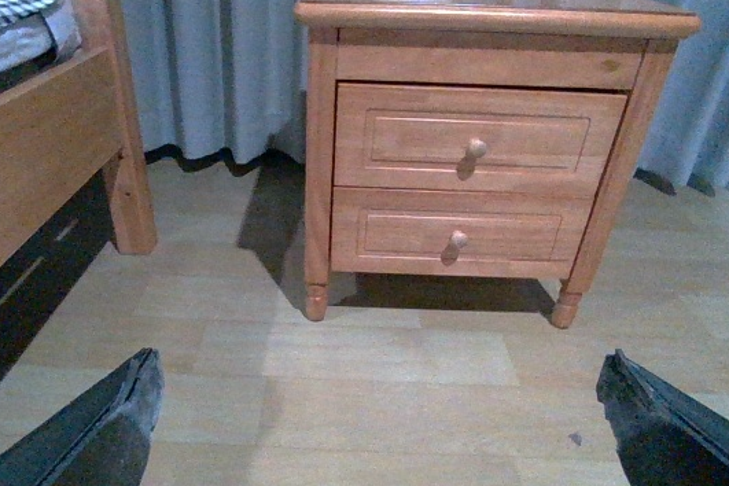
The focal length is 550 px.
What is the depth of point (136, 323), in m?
0.870
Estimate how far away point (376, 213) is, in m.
0.772
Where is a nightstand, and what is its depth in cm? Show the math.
Position in the image: (481, 109)
Endpoints: (308, 146), (637, 155)
Apparent size = sqrt((637 - 308)**2 + (155 - 146)**2) = 329 px
Physical size ~ 43.0 cm
Depth = focal length * physical size / apparent size = 550 * 43.0 / 329 = 71.9 cm
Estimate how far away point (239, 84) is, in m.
1.118
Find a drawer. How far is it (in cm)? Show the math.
Position in the image: (404, 136)
Endpoints: (337, 132), (610, 146)
Apparent size = sqrt((610 - 337)**2 + (146 - 132)**2) = 273 px
Physical size ~ 35.5 cm
Depth = focal length * physical size / apparent size = 550 * 35.5 / 273 = 71.5 cm
